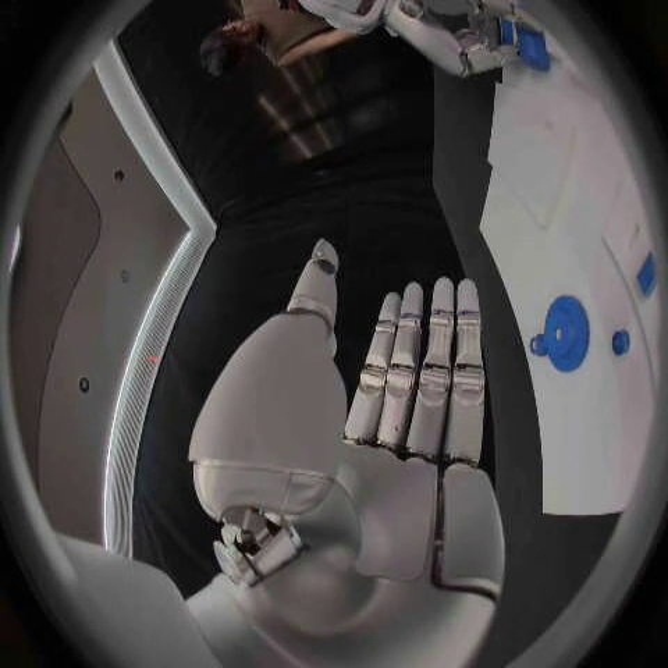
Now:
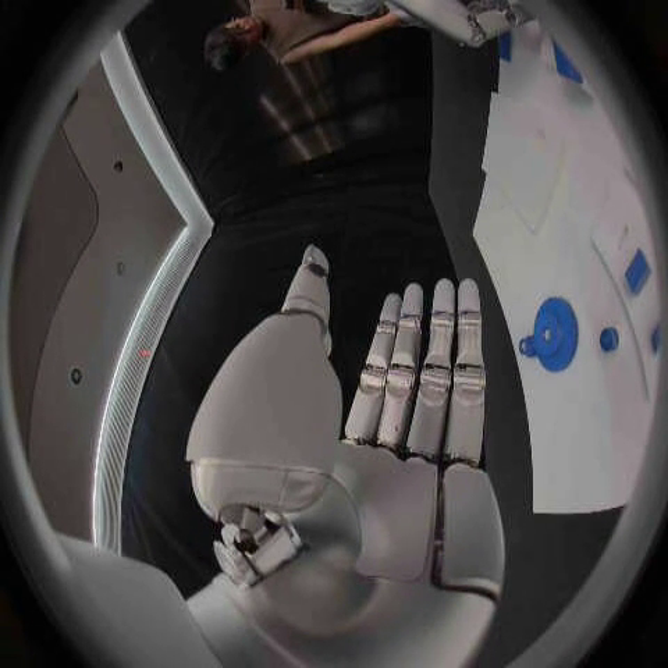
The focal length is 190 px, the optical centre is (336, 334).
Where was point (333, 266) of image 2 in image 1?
[342, 262]
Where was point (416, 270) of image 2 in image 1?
[422, 265]
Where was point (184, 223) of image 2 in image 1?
[187, 228]
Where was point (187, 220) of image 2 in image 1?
[189, 225]
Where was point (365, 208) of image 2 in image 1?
[368, 204]
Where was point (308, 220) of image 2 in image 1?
[311, 219]
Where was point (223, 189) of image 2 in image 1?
[225, 192]
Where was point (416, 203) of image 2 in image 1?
[420, 197]
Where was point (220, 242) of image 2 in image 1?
[224, 245]
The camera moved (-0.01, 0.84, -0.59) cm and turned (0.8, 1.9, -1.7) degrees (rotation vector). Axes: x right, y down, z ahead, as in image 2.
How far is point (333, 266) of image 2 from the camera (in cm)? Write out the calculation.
In image 1: (342, 262)
Lens distortion: too large to triangulate
Estimated depth ≈ 90.7 cm
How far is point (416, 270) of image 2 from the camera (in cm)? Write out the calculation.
In image 1: (422, 265)
Lens distortion: too large to triangulate
Estimated depth ≈ 77.3 cm
